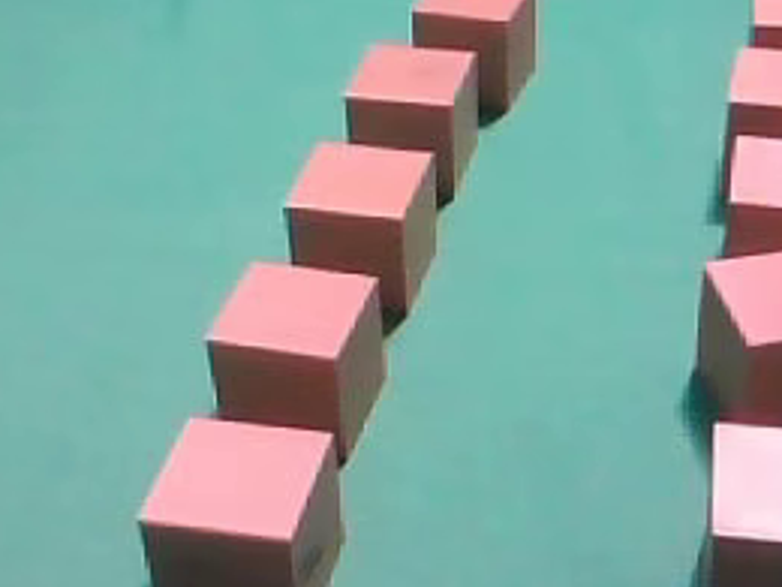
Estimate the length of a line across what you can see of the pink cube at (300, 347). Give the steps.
Actual size ≈ 3.9 cm
Endpoints: (218, 318), (382, 377)
Size in the image = √((382 − 218)² + (377 − 318)²) = 174 px
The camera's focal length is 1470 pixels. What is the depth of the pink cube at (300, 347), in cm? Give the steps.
Depth = focal length × actual size ÷ size in the image = 1470 × 3.9 ÷ 174 = 32.9 cm
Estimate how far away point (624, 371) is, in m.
0.336
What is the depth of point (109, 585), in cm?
29.2
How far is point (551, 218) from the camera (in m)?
0.392
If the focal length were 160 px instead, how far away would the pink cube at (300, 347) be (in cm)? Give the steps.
Depth = focal length × actual size ÷ size in the image = 160 × 3.9 ÷ 174 = 3.6 cm
